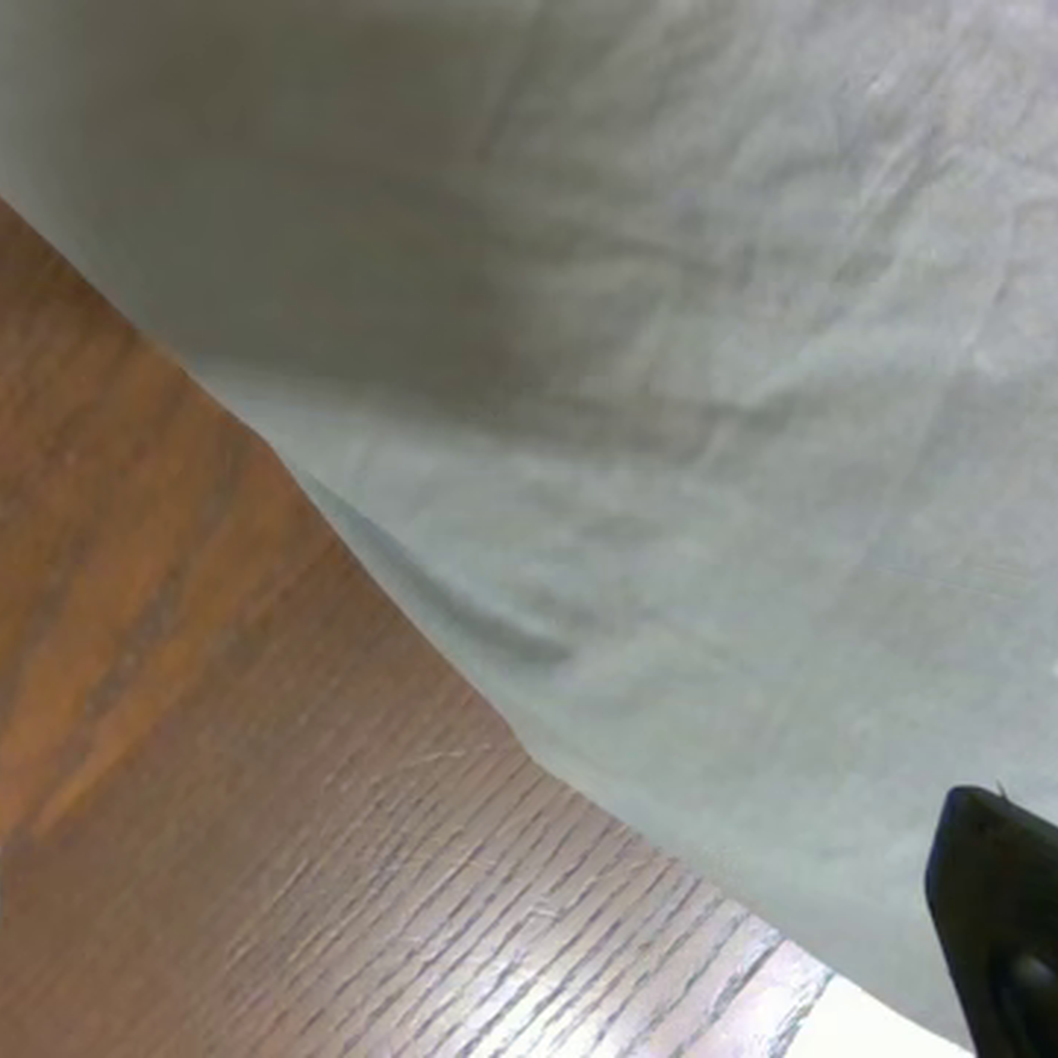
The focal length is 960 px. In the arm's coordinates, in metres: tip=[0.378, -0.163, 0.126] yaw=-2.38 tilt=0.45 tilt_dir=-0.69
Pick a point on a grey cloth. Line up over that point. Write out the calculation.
Grey cloth: pixel (797, 339)
Where the gripper would land: (482, 701)
Gap right in the picture ~ 0.061 m
Gap up in the picture ~ 0.073 m
Picture right, in the arm's axes = (cos(yaw), sin(yaw)) = (cos(-2.38), sin(-2.38)) = (-0.724, -0.690)
Picture up, in the arm's axes = (-sin(yaw), cos(yaw)) = (0.690, -0.724)
Move = gap right * picture right + gap up * picture up = 0.061 * (-0.724, -0.690) + 0.073 * (0.690, -0.724) = (0.006, -0.095) m
New position = tip + move = (0.378, -0.163) + (0.006, -0.095) = (0.384, -0.258) m
Length of the move = sqrt(0.006**2 + (-0.095)**2) = 0.095 m
Lined up already (within 0.02 m)? 0.095 >= 0.02, so no
